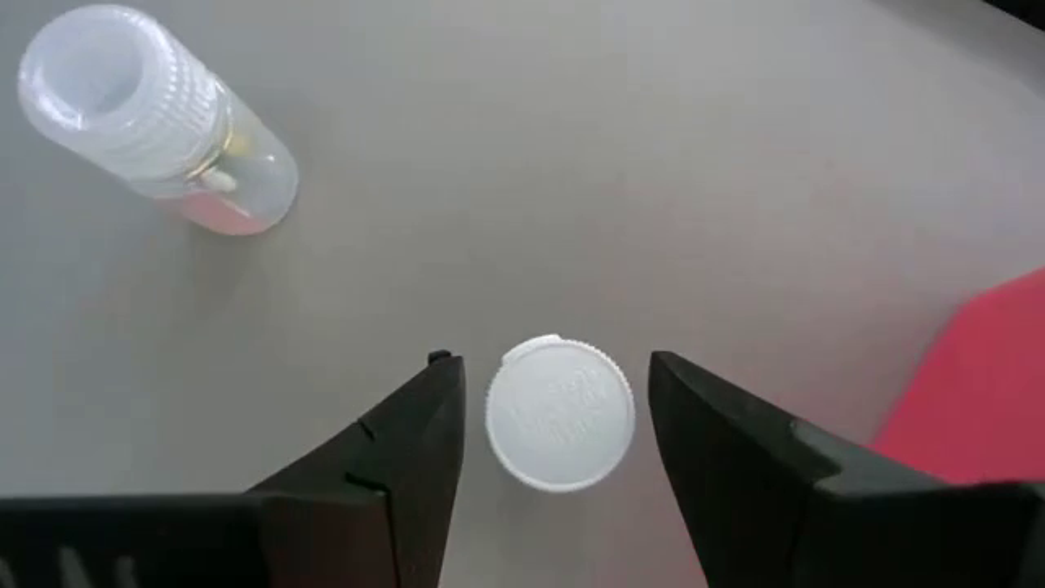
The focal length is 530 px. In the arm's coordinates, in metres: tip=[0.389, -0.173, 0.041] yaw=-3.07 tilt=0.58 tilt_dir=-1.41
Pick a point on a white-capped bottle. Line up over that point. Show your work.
White-capped bottle: at (560, 414)
Going straight down, the gripper lands at: (572, 386)
Gap right in the image ~ -0.002 m
Gap up in the image ~ -0.005 m
Image right, in the arm's axes = (cos(yaw), sin(yaw)) = (cos(-3.07), sin(-3.07)) = (-0.997, -0.072)
Image up, in the arm's axes = (-sin(yaw), cos(yaw)) = (0.072, -0.997)
Move = gap right * image right + gap up * image up = -0.002 * (-0.997, -0.072) + (-0.005) * (0.072, -0.997) = (0.002, 0.005) m
New position = tip + move = (0.389, -0.173) + (0.002, 0.005) = (0.391, -0.168) m
Distance to move = sqrt(0.002**2 + 0.005**2) = 0.005 m
Lined up before the move (within 0.02 m)? 0.005 < 0.02, so yes
